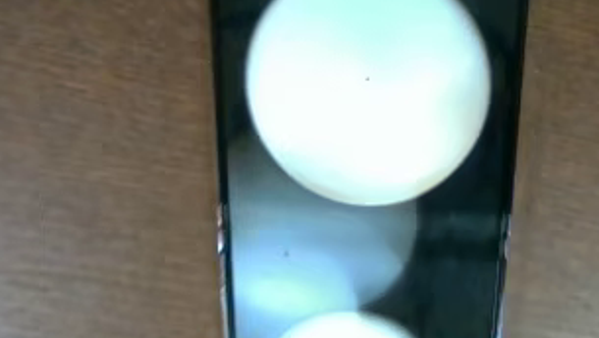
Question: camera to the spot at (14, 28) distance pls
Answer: approx. 16.6 centimetres

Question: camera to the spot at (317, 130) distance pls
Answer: approx. 15.4 centimetres

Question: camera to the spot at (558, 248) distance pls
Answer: approx. 15.7 centimetres

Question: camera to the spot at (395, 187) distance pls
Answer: approx. 15.4 centimetres

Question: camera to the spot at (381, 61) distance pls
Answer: approx. 14.7 centimetres

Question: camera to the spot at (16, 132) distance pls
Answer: approx. 17.2 centimetres

